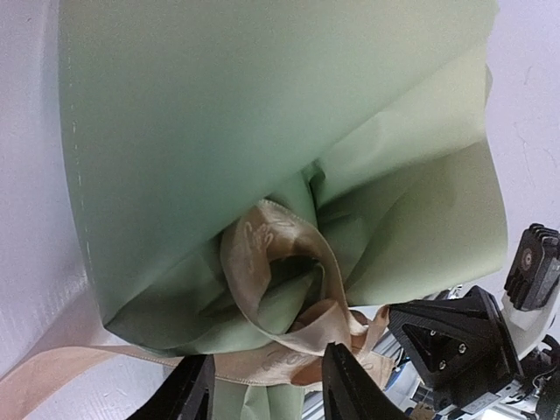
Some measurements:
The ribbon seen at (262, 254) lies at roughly 11 centimeters from the camera.
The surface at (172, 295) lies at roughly 9 centimeters from the camera.
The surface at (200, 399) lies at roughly 8 centimeters from the camera.
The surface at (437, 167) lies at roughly 12 centimeters from the camera.
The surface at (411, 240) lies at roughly 12 centimeters from the camera.
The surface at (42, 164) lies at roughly 9 centimeters from the camera.
